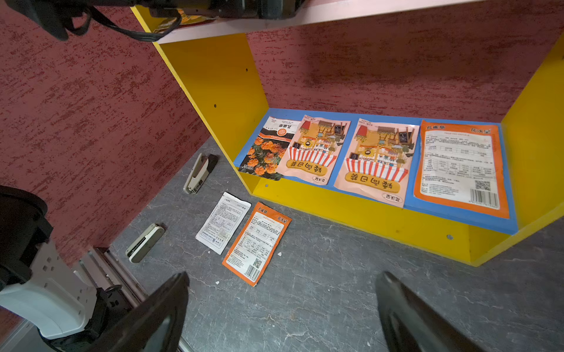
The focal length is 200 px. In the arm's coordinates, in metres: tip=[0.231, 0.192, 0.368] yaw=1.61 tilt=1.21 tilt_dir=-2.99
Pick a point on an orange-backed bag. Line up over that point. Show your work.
Orange-backed bag: at (461, 166)
Spot straight below the gripper: (332, 340)
Error right in the picture ~ 0.250 m
Error up in the picture ~ 0.197 m
Picture right, in the arm's axes = (cos(yaw), sin(yaw)) = (cos(1.61), sin(1.61)) = (-0.039, 0.999)
Picture up, in the arm's axes = (-sin(yaw), cos(yaw)) = (-0.999, -0.039)
Move = error right * picture right + error up * picture up = 0.250 * (-0.039, 0.999) + 0.197 * (-0.999, -0.039) = (-0.207, 0.242) m
Goal = tip + move = (0.231, 0.192) + (-0.207, 0.242) = (0.024, 0.434) m
Distance to move = sqrt((-0.207)**2 + 0.242**2) = 0.318 m
Lined up to begin with (within 0.02 m)? 0.318 >= 0.02, so no
